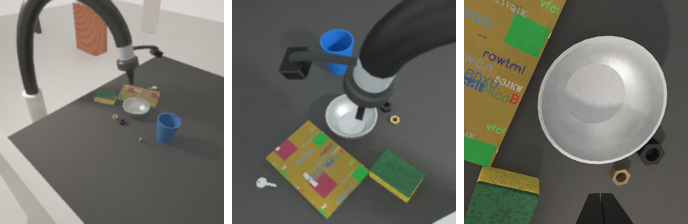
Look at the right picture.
How far off are the gripper fingertips from the sponge in inches?
=> 5.2 in
